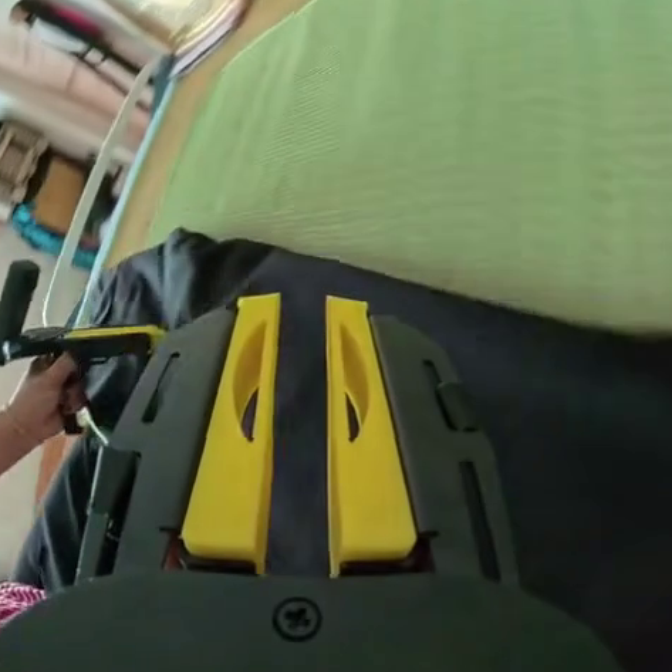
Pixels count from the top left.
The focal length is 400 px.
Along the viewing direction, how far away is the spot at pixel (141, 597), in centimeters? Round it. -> 5
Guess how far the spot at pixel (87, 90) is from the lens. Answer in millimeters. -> 1440
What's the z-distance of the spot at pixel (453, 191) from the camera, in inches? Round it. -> 11
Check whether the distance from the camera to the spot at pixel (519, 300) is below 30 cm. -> yes
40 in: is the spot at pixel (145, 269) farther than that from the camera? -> no
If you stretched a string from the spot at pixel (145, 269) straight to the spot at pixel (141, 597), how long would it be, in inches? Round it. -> 22
